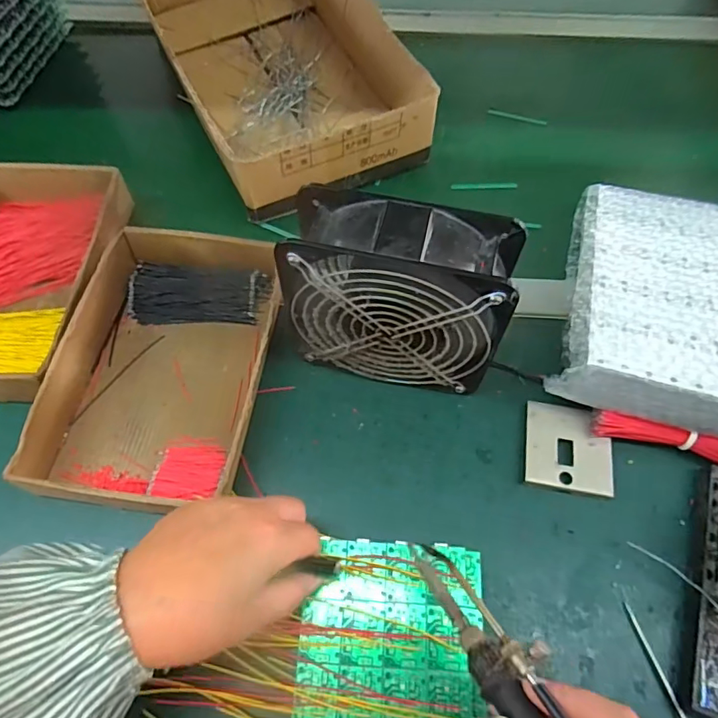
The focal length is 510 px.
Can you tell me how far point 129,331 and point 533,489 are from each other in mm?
355

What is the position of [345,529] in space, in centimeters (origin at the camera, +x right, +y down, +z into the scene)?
(-1.0, 12.3, 37.1)

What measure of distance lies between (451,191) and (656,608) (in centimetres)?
41.5

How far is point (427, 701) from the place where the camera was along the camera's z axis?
0.29 metres

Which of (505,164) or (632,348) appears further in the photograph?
(505,164)

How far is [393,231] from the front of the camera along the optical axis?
30.2 centimetres

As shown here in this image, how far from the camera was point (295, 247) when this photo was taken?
305 millimetres

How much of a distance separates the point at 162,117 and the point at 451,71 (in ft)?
1.48

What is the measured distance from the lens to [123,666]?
0.709 ft

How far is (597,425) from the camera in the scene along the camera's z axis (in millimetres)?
384

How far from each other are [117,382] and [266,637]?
233 mm

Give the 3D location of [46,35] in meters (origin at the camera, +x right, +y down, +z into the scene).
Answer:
(-0.387, -0.401, 0.635)

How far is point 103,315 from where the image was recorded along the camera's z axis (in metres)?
0.43

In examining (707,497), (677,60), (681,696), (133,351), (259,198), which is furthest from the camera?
(677,60)

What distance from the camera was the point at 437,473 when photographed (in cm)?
38.5

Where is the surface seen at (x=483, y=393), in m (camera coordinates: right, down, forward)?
(0.101, 0.028, 0.417)

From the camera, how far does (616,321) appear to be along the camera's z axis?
0.38 m

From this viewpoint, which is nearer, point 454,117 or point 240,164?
point 240,164

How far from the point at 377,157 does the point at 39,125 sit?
1.681 feet

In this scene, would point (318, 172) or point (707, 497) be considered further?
point (318, 172)

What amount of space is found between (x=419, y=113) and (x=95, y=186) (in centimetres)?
32.1

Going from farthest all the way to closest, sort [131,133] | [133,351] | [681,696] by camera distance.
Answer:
1. [131,133]
2. [133,351]
3. [681,696]

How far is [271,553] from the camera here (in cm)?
26.0
